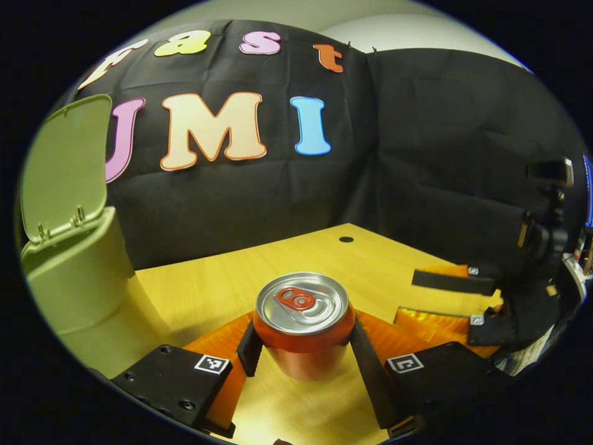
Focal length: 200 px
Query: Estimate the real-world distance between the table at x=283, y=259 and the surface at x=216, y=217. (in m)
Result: about 0.270 metres
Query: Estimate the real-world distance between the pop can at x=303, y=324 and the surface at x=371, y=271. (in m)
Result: about 0.486 metres
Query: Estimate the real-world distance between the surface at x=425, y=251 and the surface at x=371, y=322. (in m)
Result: about 0.861 metres
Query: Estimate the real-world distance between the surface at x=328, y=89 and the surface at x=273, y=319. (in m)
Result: about 0.931 metres
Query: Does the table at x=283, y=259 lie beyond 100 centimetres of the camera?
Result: no
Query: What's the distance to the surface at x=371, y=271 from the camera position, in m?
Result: about 0.508 metres
